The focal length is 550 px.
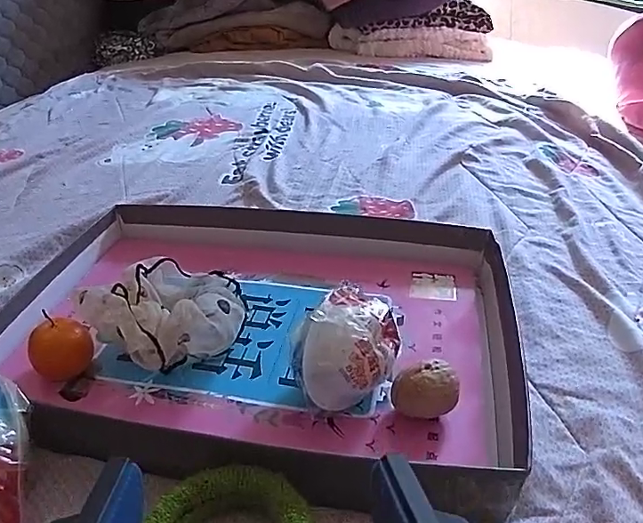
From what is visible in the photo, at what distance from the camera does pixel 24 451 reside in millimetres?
205

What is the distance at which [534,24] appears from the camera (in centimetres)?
252.3

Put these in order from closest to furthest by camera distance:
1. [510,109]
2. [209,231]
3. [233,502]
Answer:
[233,502]
[209,231]
[510,109]

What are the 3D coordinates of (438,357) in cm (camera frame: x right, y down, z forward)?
(6.8, 5.4, 30.8)

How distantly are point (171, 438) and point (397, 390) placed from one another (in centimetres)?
10.9

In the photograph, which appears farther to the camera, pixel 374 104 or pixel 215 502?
pixel 374 104

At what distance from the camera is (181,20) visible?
1261 millimetres

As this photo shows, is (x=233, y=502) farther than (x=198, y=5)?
No

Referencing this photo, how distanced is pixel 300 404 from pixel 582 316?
212 millimetres

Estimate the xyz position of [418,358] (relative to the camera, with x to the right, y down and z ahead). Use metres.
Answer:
(0.056, 0.054, 0.308)

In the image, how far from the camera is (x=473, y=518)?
0.213m

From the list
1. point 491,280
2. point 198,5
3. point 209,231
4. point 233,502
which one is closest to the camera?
point 233,502

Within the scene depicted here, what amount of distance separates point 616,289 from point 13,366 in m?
0.425

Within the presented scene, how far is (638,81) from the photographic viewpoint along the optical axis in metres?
0.735

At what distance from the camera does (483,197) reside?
1.665 feet

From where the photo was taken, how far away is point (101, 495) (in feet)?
0.307

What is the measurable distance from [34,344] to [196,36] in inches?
46.34

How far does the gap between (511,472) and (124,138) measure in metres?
0.600

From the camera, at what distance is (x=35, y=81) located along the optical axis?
3.514 ft

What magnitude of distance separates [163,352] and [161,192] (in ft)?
0.937

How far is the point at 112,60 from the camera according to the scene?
1.262 meters

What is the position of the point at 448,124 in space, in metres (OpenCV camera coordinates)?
(0.163, -0.176, 0.670)

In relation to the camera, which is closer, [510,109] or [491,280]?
[491,280]
